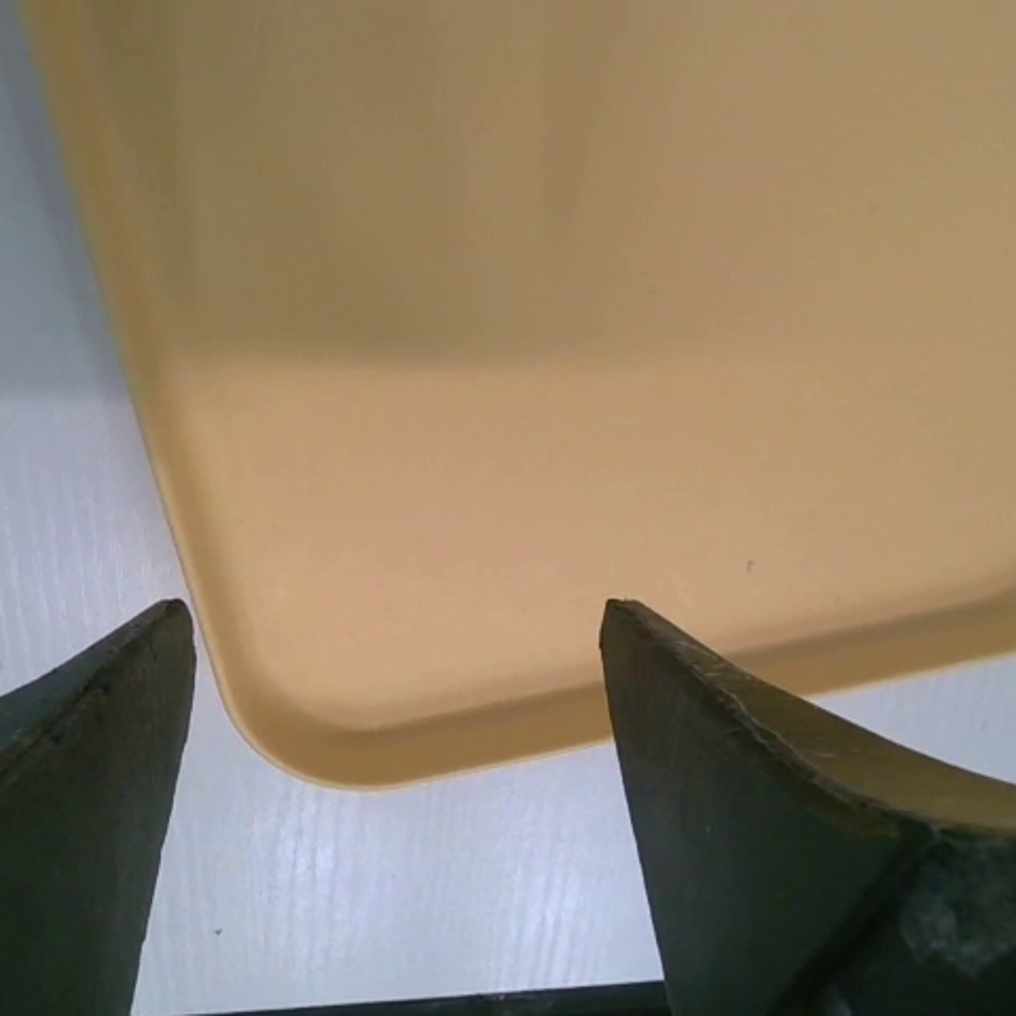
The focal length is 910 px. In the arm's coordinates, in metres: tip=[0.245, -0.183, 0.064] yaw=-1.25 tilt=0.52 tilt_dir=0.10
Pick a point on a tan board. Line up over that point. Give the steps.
Tan board: at (661, 301)
Spot straight below the gripper: (367, 501)
Offset right in the picture ≈ 0.062 m
Offset up in the picture ≈ 0.043 m
Picture right, in the arm's axes = (cos(yaw), sin(yaw)) = (cos(-1.25), sin(-1.25)) = (0.315, -0.949)
Picture up, in the arm's axes = (-sin(yaw), cos(yaw)) = (0.949, 0.315)
Move = offset right · picture right + offset up · picture up = 0.062 · (0.315, -0.949) + 0.043 · (0.949, 0.315) = (0.060, -0.045) m
Target = tip + move = (0.245, -0.183) + (0.060, -0.045) = (0.305, -0.228) m
Length of the move = √(0.060² + (-0.045)²) = 0.075 m
Lined up before moving (within 0.02 m)? 0.075 ≥ 0.02, so no
